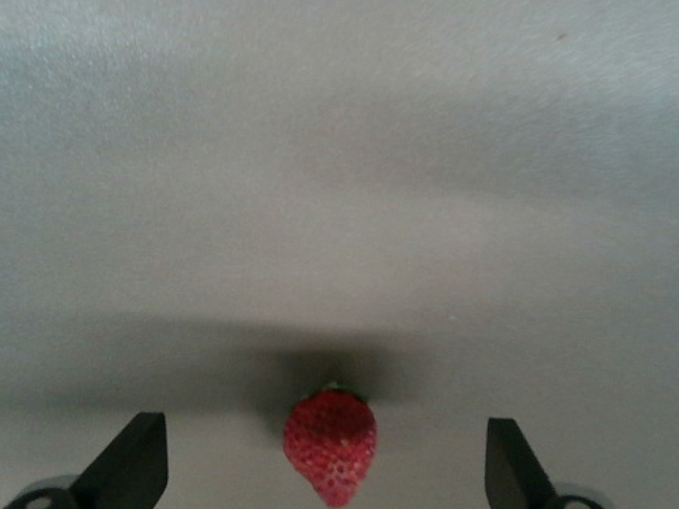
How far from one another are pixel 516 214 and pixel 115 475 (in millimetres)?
135

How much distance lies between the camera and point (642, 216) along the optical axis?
0.178 m

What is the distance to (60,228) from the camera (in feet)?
0.580

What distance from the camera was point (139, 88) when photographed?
16.5 cm

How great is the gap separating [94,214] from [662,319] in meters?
0.195

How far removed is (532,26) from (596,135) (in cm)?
4.0

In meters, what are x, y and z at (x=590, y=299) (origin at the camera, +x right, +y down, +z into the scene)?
(0.086, 0.016, 0.186)

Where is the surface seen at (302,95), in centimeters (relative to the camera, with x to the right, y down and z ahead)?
(-1.1, -4.8, 16.6)

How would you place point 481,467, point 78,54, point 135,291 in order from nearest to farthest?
point 78,54
point 135,291
point 481,467

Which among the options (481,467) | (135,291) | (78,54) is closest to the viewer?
(78,54)

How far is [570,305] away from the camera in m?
0.186

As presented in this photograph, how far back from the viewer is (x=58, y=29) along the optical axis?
160 mm

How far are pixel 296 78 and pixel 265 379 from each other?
101 millimetres

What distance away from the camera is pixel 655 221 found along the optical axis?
178 millimetres

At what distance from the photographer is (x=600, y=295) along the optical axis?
0.185 metres

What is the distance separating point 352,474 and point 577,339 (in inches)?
3.55

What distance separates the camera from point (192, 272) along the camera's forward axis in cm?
18.1

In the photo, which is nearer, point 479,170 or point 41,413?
point 479,170

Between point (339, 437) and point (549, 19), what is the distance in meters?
0.143

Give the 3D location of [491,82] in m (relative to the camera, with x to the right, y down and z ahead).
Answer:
(0.047, -0.053, 0.165)

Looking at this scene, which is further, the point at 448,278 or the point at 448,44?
the point at 448,278

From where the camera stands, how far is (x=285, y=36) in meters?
0.161

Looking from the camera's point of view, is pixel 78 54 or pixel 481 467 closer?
pixel 78 54
